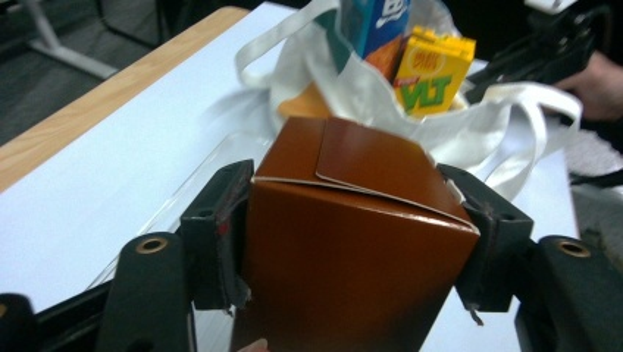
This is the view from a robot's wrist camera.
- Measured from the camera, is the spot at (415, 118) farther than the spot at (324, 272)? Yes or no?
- yes
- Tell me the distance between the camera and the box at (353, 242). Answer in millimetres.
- 75 mm
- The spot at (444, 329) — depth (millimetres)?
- 242 mm
